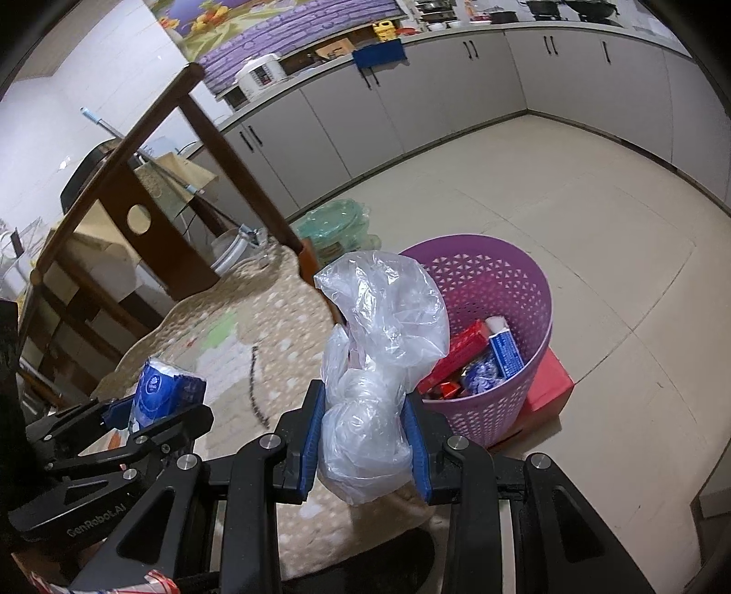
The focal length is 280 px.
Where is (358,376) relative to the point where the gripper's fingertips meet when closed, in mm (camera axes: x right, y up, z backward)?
(-2, 14, 26)

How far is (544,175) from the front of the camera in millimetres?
956

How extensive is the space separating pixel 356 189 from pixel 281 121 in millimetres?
603

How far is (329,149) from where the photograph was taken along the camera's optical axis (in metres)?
1.390

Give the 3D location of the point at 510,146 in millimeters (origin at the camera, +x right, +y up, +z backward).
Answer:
(857, 959, -1218)

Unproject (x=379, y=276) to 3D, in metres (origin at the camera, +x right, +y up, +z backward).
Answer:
(0.009, 0.017, -0.121)

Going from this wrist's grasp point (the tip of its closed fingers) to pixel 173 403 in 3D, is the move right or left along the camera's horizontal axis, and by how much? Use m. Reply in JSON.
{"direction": "left", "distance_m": 0.103}

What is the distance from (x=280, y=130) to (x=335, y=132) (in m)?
0.305

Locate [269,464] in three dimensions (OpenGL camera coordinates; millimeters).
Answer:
(-26, -42, -68)

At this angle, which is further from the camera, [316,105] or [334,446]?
[316,105]

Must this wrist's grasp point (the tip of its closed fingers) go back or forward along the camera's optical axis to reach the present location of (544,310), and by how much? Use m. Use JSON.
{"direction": "forward", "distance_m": 0.109}

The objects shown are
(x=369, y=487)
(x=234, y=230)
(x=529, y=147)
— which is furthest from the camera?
(x=529, y=147)

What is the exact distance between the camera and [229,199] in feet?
4.613

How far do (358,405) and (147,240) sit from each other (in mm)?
466

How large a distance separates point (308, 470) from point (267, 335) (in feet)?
0.909

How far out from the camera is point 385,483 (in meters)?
0.085

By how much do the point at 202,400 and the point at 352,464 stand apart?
0.360ft

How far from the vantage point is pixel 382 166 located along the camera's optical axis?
5.094ft

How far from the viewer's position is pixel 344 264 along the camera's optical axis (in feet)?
0.435

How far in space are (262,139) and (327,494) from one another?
1.600 m

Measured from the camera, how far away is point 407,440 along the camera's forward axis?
91 mm

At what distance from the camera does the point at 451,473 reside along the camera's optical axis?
0.217 feet

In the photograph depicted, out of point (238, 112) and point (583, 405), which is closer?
point (583, 405)

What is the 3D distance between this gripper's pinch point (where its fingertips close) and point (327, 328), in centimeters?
15.6

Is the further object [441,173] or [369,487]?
[441,173]

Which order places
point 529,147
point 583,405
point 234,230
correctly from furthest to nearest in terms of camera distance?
point 529,147
point 234,230
point 583,405

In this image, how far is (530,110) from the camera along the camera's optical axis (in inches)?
55.14
